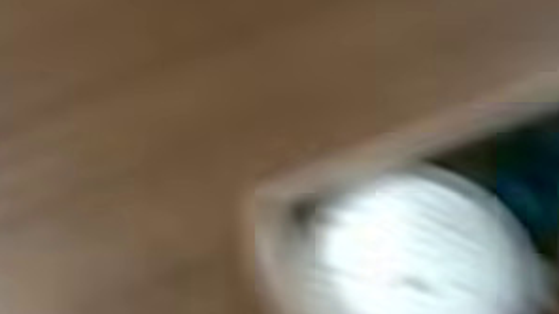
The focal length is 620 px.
Q1. Work out how far the jar @ (416, 277) is from the camera's viewpoint. Use cm. Number only.
A1. 20

Q2. Give me the range from the camera to the spot at (163, 290). Use cm. Number only.
A2. 27

Q3. i need the depth for the spot at (248, 313)
Use cm. Number only.
A3. 27

